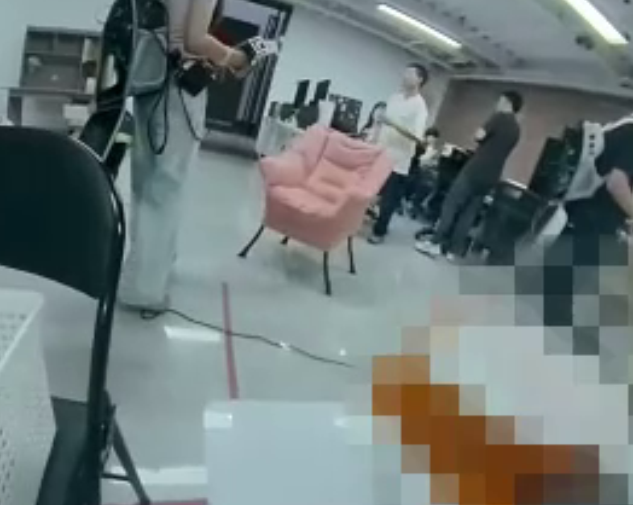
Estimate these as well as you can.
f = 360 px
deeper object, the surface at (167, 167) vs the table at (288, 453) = the surface at (167, 167)
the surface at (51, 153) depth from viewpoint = 44.3 centimetres
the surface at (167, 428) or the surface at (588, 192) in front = the surface at (167, 428)
